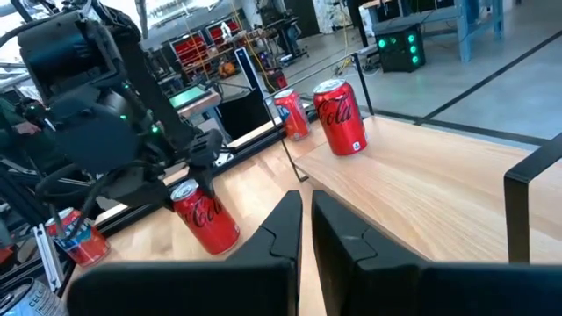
What's the minimum gripper opening that fits around the red can located at (336, 106) (metres)?
=> 0.062 m
What's your best estimate of how long the red can located at (336, 106) is (metres)?
=> 0.127 m
Give me the range from the camera to the silver lid located at (330, 84). Report lengths in metres.
=> 0.459 m
distance from camera to the red can located at (336, 106) (metres)?
=> 0.450 m
